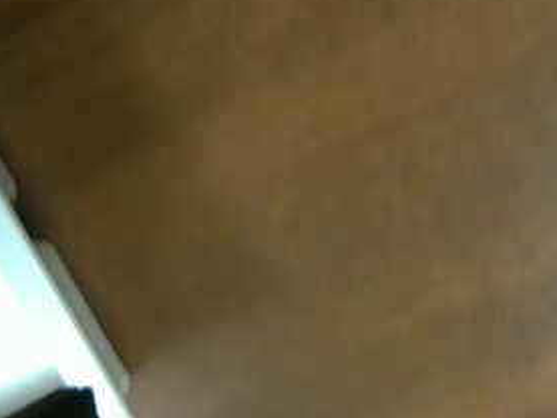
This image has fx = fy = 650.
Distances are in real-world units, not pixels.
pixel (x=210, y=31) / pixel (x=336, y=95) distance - 6 cm
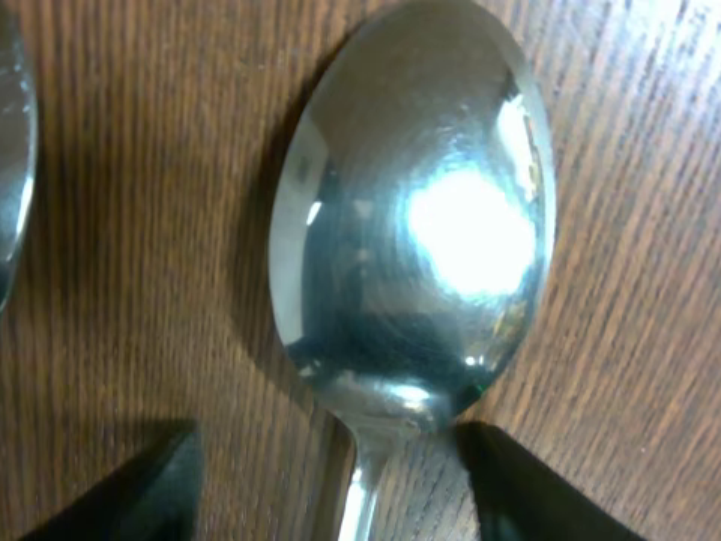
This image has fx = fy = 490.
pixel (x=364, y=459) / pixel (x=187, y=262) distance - 5 cm
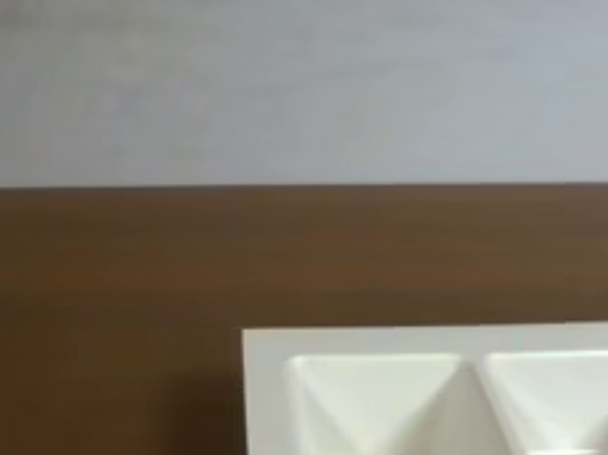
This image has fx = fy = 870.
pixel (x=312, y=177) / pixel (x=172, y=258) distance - 14 cm
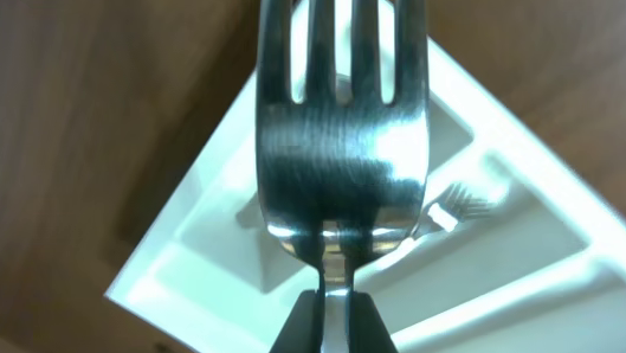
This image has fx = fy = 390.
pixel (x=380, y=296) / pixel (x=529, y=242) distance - 15 cm
